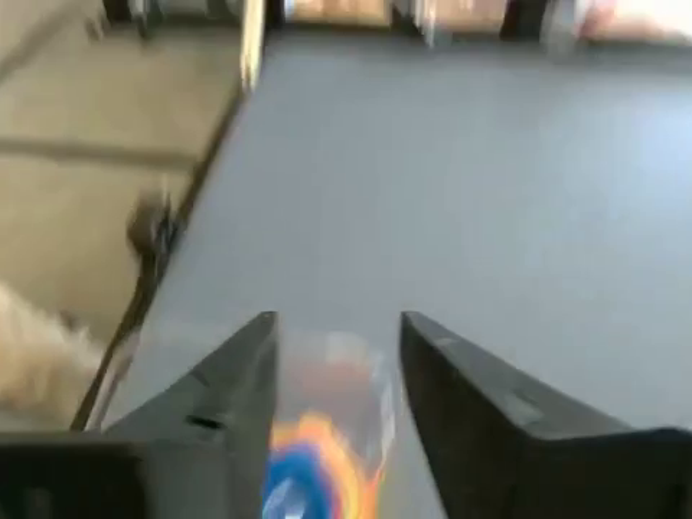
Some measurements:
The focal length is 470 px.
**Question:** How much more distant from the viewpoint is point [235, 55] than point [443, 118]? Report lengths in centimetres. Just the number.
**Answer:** 10.1

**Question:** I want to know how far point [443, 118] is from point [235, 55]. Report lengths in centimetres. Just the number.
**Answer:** 32.1

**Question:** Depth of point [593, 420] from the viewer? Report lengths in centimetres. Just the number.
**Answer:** 6.3

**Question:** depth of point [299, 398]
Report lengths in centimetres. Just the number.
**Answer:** 35.3

